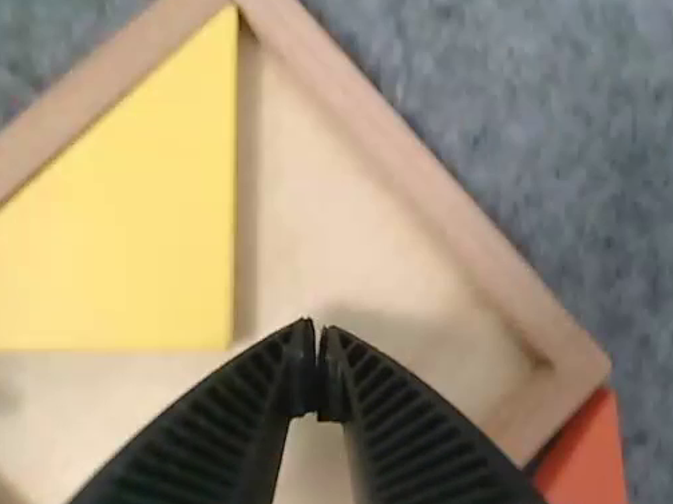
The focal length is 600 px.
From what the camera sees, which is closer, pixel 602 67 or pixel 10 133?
pixel 10 133

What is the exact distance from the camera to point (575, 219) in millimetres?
140

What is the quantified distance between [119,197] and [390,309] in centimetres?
6.1

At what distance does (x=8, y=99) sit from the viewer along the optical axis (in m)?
0.13

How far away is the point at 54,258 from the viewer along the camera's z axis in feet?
0.39

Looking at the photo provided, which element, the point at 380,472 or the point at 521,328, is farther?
the point at 521,328

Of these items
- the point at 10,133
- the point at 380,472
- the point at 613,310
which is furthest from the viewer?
the point at 613,310

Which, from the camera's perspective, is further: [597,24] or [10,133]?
[597,24]

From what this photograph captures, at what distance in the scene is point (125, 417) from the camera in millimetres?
127

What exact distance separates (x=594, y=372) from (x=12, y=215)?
0.13m

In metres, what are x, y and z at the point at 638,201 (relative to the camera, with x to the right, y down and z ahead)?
(0.073, -0.012, 0.142)

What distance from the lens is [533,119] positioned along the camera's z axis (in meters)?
0.14

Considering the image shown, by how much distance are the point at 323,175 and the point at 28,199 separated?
0.06m

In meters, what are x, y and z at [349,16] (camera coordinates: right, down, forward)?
(0.003, -0.053, 0.134)

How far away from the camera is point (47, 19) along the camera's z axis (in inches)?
5.02

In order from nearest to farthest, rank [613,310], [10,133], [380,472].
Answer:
[380,472] → [10,133] → [613,310]

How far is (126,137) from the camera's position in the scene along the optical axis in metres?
0.12

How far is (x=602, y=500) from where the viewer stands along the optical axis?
0.13 m

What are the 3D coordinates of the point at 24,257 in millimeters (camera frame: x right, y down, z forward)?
(-60, 1, 119)

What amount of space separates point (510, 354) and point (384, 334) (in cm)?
3.0

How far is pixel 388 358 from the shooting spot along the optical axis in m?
0.11

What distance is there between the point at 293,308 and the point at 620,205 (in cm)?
8.1

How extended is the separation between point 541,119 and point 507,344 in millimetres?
53
